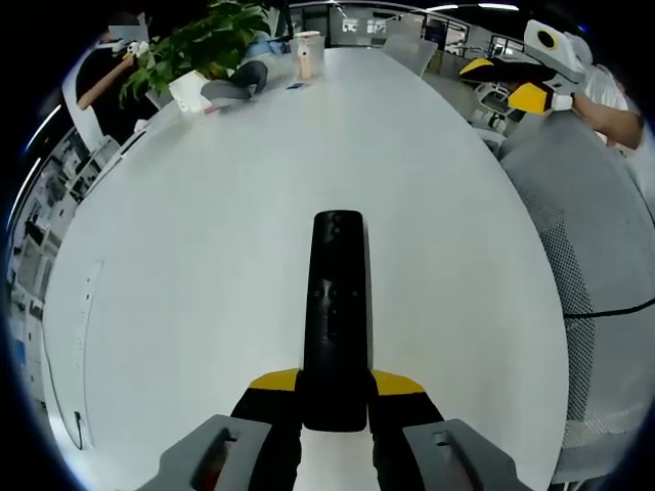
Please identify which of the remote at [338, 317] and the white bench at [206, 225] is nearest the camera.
the remote

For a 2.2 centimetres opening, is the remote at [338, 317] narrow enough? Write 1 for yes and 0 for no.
0

